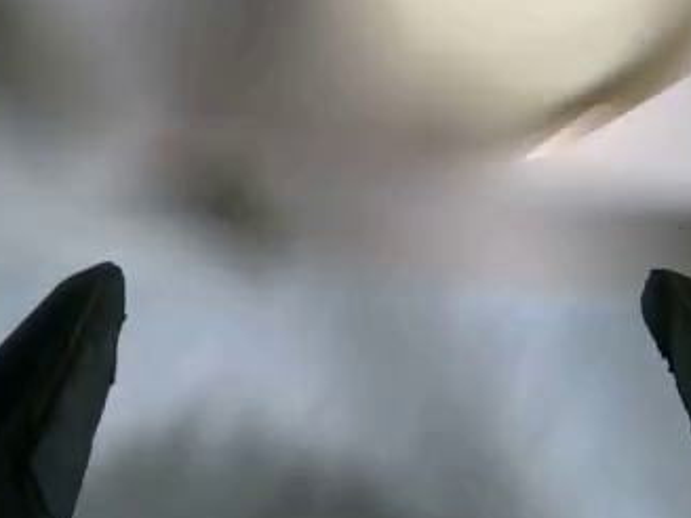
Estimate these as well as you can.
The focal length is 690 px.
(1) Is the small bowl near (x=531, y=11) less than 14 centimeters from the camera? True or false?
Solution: false
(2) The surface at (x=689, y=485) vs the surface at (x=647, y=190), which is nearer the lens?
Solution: surface at (x=647, y=190)
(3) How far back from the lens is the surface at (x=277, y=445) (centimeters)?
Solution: 71.1
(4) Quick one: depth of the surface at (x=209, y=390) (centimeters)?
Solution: 73.3
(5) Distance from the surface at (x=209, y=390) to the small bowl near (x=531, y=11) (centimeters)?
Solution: 54.4
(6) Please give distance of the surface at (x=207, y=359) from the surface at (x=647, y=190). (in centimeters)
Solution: 54.8
